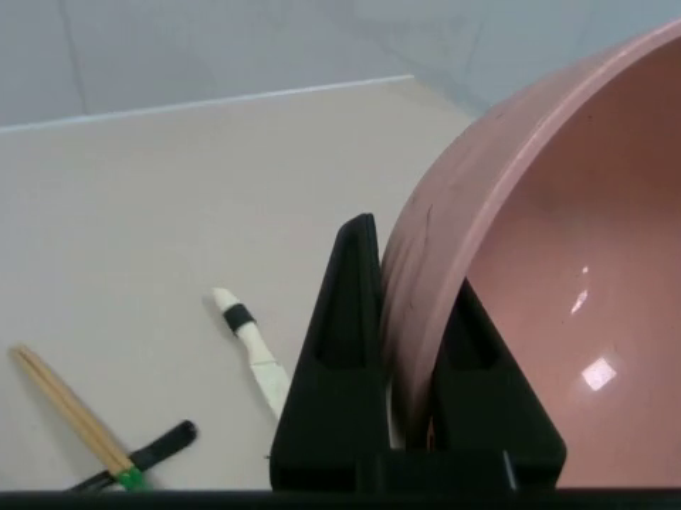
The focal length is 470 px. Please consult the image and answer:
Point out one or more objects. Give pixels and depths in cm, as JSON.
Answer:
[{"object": "white spoon", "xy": [251, 347], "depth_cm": 41.7}]

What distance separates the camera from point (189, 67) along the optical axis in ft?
2.27

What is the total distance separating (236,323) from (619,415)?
33.7cm

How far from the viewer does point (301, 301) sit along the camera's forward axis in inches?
18.77

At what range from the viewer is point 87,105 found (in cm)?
65.1

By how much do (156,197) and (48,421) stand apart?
28.9 centimetres

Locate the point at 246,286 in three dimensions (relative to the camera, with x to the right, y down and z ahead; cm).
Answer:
(-9.8, 3.3, 48.2)

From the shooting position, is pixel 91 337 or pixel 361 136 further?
pixel 361 136

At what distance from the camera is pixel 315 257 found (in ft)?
1.73

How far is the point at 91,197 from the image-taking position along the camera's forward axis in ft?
1.81

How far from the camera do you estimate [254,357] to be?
0.41 meters

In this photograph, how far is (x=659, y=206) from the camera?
0.15 metres

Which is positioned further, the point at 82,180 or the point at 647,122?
the point at 82,180

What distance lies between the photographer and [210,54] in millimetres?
697

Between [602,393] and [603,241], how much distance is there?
0.05m

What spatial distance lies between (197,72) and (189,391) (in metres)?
0.51

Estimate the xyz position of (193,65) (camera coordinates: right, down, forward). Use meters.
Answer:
(-0.218, -0.282, 0.695)

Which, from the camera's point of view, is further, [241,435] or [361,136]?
[361,136]
